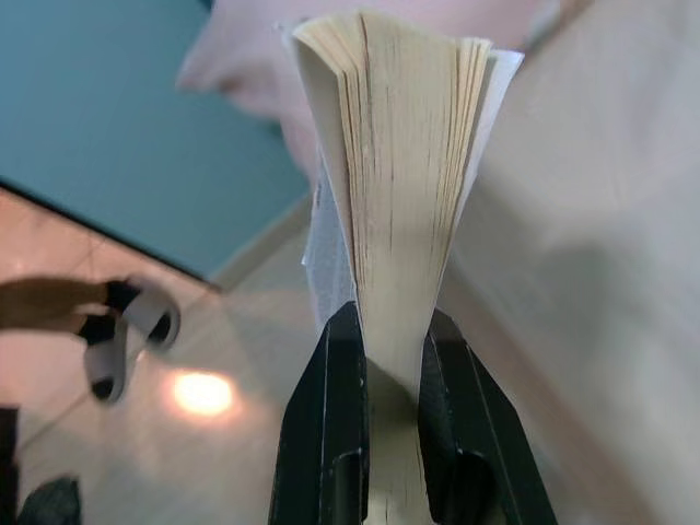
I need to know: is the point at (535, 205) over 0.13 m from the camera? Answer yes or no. Yes
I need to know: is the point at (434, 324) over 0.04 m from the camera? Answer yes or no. Yes
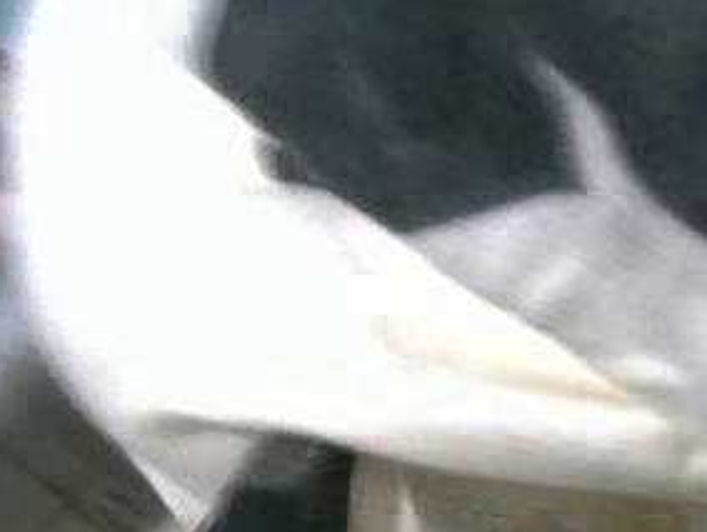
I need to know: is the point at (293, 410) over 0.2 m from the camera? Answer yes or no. No
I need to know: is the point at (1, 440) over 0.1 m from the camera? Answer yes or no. Yes
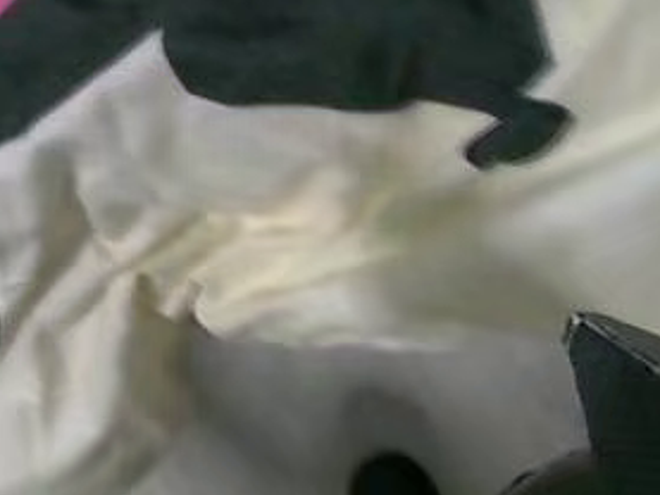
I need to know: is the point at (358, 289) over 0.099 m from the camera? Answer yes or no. Yes
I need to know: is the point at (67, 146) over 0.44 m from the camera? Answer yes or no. No
